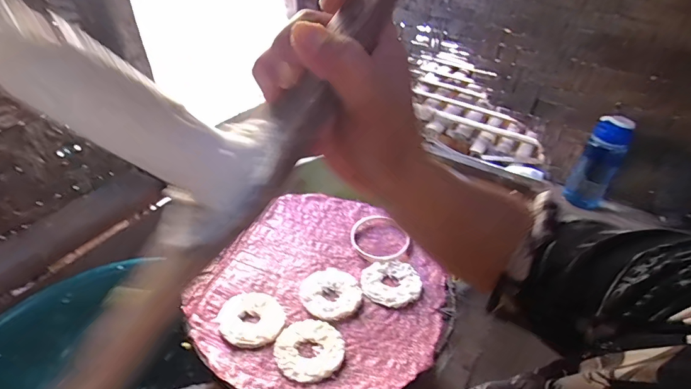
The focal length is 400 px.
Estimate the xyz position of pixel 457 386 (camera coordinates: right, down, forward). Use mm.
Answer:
(182, 310, 652)

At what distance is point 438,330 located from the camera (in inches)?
19.79

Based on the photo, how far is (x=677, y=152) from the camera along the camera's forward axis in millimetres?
734

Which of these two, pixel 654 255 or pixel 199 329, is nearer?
pixel 654 255

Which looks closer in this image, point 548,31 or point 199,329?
point 199,329

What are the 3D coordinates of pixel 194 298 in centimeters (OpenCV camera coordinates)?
(-20.1, 13.9, 53.6)

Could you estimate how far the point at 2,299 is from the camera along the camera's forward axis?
703 millimetres

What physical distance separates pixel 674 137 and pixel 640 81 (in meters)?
0.117

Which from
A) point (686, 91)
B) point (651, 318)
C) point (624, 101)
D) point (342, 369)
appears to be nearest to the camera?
point (651, 318)

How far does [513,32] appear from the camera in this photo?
2.680 ft

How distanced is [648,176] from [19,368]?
1.080 metres

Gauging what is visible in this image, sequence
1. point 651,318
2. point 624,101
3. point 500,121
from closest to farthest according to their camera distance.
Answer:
point 651,318, point 624,101, point 500,121

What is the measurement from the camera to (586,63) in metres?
0.778

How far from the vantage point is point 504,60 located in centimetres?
86.3

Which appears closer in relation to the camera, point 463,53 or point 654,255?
point 654,255

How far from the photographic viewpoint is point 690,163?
2.425ft

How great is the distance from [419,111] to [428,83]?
0.211m

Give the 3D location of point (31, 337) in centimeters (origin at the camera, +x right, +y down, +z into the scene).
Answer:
(-42.4, 19.2, 54.3)

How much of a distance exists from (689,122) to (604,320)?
25.41 inches

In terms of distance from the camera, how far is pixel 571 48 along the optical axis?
0.770 metres

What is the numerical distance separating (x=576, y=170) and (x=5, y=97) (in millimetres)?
1035

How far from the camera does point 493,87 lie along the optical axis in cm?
92.6

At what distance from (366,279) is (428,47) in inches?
25.12
